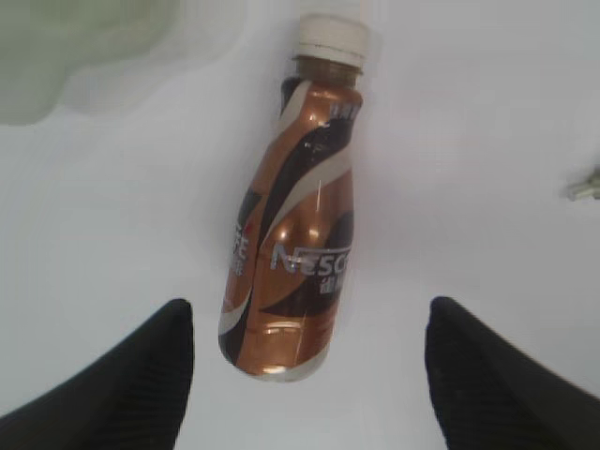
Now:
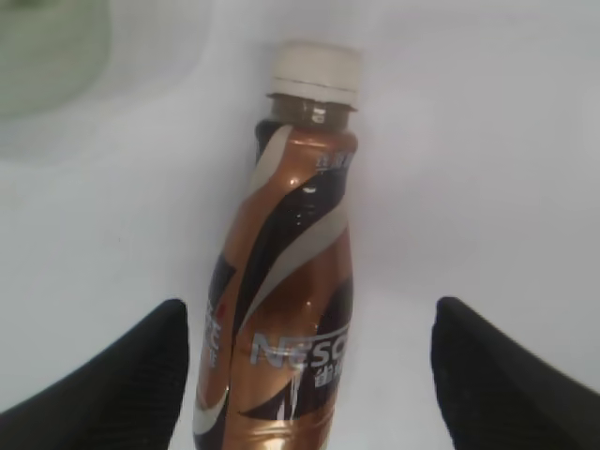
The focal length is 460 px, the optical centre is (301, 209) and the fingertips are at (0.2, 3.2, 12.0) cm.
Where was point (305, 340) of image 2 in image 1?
[314, 252]
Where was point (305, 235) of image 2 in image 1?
[317, 169]
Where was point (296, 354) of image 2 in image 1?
[307, 262]
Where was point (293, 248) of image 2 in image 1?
[308, 178]
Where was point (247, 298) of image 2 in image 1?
[270, 216]
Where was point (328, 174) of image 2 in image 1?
[338, 122]
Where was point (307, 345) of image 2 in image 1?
[316, 256]
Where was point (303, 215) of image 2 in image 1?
[316, 153]
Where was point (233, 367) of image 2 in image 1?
[256, 273]
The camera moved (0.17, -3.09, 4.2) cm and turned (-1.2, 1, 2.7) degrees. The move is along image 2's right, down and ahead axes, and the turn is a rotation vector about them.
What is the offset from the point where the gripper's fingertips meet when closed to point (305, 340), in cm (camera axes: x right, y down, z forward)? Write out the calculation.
Match in image 1: (314, 252)
Lens distortion: small
Without the rotation = (314, 252) rotated by (1.2, -1, -2.7) degrees = (308, 242)
Parallax in y = 242 − 340 = -98 px
Pixels from centre = 242 − 209 = 33 px
Depth = (focal length × move down − pixels from centre × move ahead) / parallax = (460 × (-3.09) − 33 × 4.2) / (-98) = (-1421.4 − 138.6) / (-98) = -1560 / (-98) = 15.9 cm
Right of the camera = (x − centre x) × depth / focal length = (305 − 301) × 15.9 / 460 = 0.1 cm
Down from the camera = (y − centre y) × depth / focal length = (340 − 209) × 15.9 / 460 = 4.5 cm
Offset = (right, down, depth) − fingertips = (0.1, 4.5, 15.9) − (0.2, 3.2, 12.0) = (-0.1, 1.3, 3.9) cm
Would closing now pinch that exact spot? no
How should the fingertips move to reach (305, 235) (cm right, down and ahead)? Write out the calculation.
Match in image 1: (317, 169)
Lens distortion: small
Without the rotation = (317, 169) rotated by (1.2, -1, -2.7) degrees = (307, 159)
Parallax in y = 159 − 235 = -76 px
Pixels from centre = 159 − 209 = -50 px
Depth = (focal length × move down − pixels from centre × move ahead) / parallax = (460 × (-3.09) − (-50) × 4.2) / (-76) = (-1421.4 − (-210)) / (-76) = -1211.4 / (-76) = 15.9 cm
Right of the camera = (x − centre x) × depth / focal length = (305 − 301) × 15.9 / 460 = 0.1 cm
Down from the camera = (y − centre y) × depth / focal length = (235 − 209) × 15.9 / 460 = 0.9 cm
Offset = (right, down, depth) − fingertips = (0.1, 0.9, 15.9) − (0.2, 3.2, 12.0) = (-0.1, -2.3, 3.9) cm
Would closing now pinch that exact spot? no
